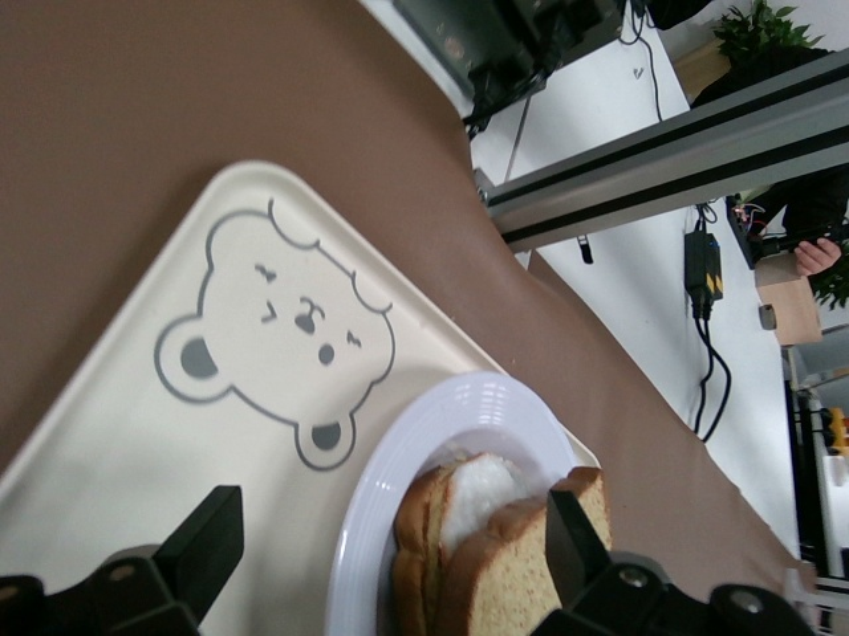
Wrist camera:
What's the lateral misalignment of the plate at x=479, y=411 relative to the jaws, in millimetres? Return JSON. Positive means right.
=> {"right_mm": 38}
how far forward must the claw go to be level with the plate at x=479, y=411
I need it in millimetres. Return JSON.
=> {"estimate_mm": 123}
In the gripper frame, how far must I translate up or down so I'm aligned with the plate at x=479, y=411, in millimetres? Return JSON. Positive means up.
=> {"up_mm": 3}
